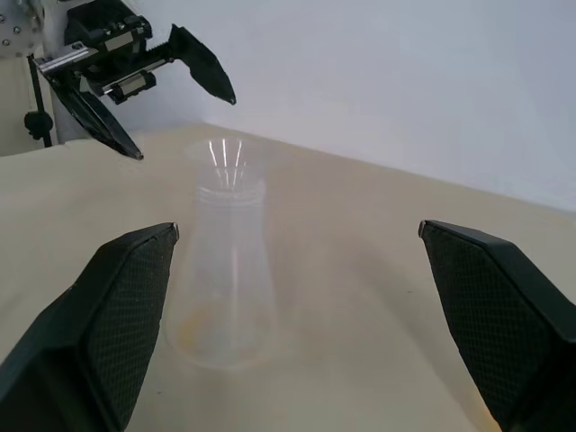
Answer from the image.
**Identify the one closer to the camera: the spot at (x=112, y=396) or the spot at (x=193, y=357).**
the spot at (x=112, y=396)

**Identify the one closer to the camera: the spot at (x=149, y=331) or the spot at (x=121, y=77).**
the spot at (x=149, y=331)

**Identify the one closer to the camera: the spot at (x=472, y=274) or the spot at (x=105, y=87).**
the spot at (x=472, y=274)

